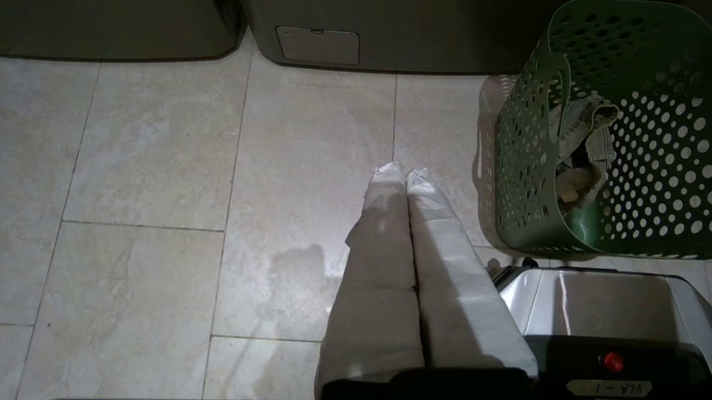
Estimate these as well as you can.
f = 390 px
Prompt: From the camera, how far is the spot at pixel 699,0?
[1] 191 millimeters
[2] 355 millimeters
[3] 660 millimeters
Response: 3

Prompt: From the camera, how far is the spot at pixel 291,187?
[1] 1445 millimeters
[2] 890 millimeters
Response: 2

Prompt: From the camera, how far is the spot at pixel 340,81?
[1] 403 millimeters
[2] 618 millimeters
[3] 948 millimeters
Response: 3

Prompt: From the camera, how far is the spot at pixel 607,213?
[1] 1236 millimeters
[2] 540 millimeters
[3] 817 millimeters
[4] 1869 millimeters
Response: 3

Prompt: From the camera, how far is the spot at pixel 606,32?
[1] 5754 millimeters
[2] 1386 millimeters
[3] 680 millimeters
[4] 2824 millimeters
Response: 3

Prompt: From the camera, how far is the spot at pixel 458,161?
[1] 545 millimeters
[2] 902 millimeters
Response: 2

